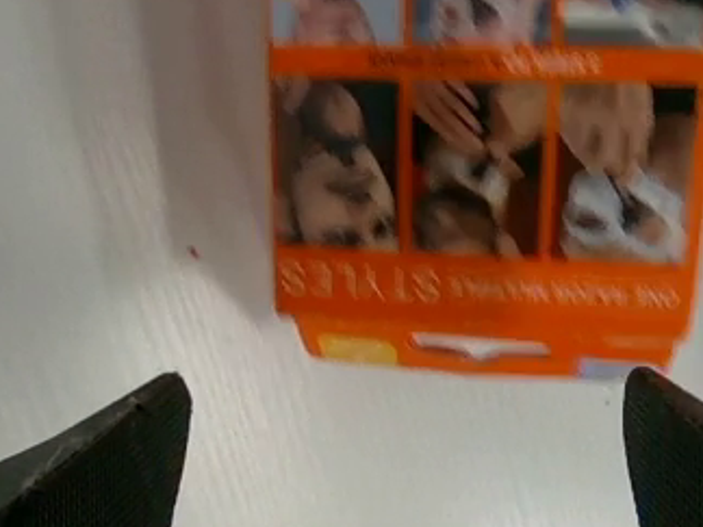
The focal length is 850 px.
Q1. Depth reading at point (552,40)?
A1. Approximately 0.179 meters.

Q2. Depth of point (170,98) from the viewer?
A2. Estimated at 0.233 meters.

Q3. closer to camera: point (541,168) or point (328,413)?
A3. I'd say point (541,168).

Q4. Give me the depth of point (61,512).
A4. 0.097 meters.

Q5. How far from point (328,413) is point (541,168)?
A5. Approximately 0.118 meters.

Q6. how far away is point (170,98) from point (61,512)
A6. Close to 0.155 meters.

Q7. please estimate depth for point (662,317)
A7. Its depth is about 0.192 meters.

